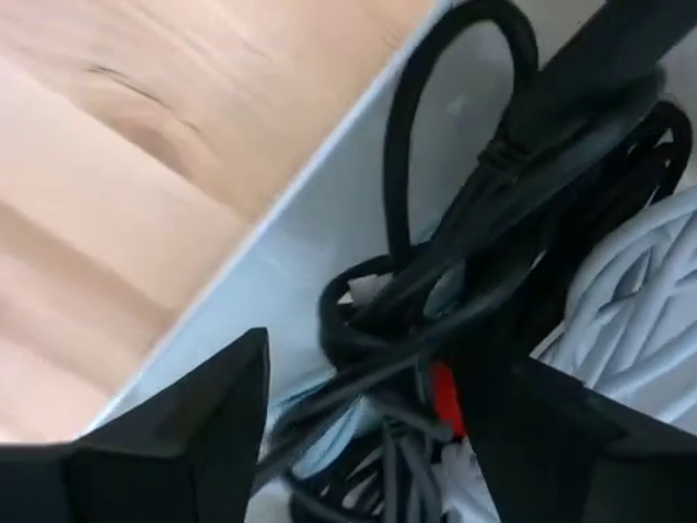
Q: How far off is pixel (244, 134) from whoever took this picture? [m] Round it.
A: 0.13 m.
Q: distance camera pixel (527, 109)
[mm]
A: Approximately 92 mm.
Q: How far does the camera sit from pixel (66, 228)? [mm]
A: That's 144 mm.
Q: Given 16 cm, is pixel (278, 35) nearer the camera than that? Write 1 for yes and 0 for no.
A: 1
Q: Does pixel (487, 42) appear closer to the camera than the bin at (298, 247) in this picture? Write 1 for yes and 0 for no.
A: 1
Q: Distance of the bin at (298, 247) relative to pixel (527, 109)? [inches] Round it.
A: My estimate is 3 in.
